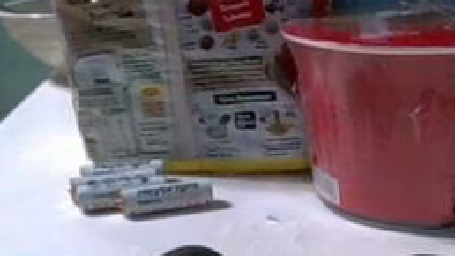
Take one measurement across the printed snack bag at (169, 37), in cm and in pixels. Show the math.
True size ~ 14.7 cm
Opposite edges: (69, 59), (323, 4)
Apparent size = sqrt((323 - 69)**2 + (59 - 4)**2) = 260 px
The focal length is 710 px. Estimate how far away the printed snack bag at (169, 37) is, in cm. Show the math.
Depth = focal length * true size / apparent size = 710 * 14.7 / 260 = 40.1 cm
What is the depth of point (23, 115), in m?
0.575
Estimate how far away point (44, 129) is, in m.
0.531
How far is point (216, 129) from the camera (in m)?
0.404
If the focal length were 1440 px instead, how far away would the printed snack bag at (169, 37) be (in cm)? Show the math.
Depth = focal length * true size / apparent size = 1440 * 14.7 / 260 = 81.4 cm
